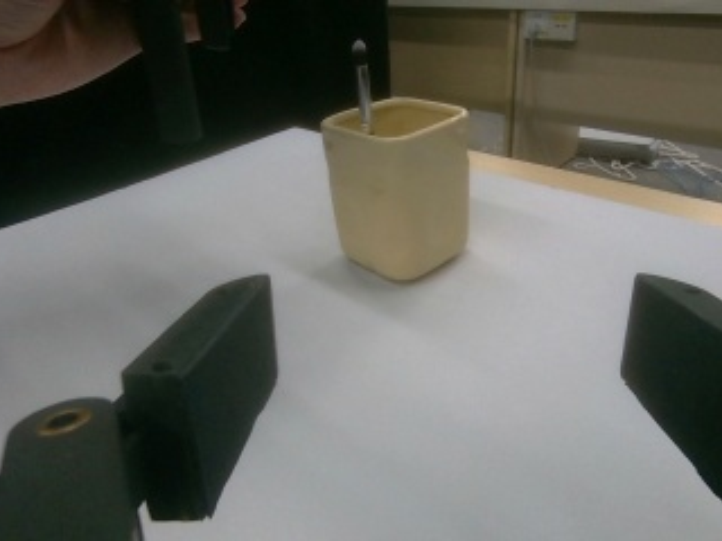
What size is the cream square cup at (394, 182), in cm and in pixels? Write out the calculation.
Actual span ≈ 13.7 cm
Endpoints: (394, 98), (394, 278)
Span in pixels = 278 − 98 = 180 px
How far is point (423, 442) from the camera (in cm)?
24.3
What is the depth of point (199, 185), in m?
0.54
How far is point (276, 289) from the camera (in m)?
0.36
